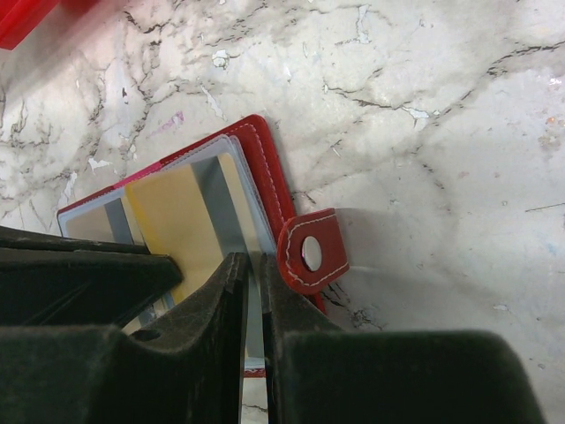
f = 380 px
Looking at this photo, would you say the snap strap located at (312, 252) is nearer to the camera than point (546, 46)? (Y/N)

N

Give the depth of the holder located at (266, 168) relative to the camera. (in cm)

14.2cm

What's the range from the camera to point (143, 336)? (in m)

0.070m

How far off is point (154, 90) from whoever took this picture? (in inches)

6.9in

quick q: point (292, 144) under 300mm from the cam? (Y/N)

Y

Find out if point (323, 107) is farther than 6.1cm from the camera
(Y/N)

Y

